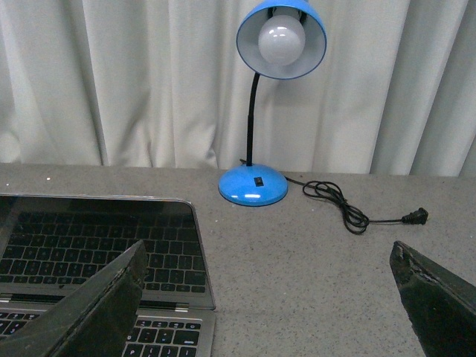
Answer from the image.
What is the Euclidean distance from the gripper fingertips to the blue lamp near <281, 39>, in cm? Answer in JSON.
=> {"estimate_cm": 33.1}
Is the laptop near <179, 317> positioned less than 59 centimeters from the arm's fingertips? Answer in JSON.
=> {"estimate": true}
